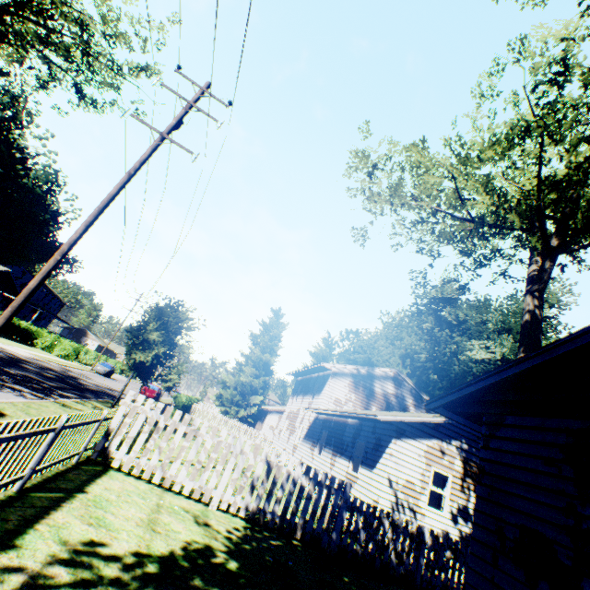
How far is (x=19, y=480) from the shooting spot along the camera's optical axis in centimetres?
507

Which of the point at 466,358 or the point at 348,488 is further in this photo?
the point at 466,358

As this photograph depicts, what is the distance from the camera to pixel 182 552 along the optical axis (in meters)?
5.44

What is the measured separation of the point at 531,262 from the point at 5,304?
230ft

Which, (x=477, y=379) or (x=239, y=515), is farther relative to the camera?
(x=239, y=515)

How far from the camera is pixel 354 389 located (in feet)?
76.7

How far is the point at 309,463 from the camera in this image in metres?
19.5

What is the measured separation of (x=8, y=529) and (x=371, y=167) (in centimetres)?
2456

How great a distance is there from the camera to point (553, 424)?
5152mm

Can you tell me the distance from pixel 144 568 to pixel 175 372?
3251 centimetres

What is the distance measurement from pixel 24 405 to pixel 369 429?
14046 mm

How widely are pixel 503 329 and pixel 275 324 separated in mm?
41003

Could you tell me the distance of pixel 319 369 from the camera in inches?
981

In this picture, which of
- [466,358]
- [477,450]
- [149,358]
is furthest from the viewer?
[466,358]

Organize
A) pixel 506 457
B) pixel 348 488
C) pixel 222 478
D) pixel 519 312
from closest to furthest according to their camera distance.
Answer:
1. pixel 506 457
2. pixel 222 478
3. pixel 348 488
4. pixel 519 312

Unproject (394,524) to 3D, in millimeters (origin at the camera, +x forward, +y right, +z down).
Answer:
(9398, 3157, 7298)

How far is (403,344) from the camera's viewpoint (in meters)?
41.5

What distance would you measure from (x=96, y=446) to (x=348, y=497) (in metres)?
7.50

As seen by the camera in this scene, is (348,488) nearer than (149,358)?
Yes

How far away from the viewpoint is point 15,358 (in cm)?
2080

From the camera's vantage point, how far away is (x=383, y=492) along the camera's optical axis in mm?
11898

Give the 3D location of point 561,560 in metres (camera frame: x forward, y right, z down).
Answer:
(4.26, 3.86, 3.83)

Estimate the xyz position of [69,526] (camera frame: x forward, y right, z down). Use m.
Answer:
(4.77, -3.64, 3.75)
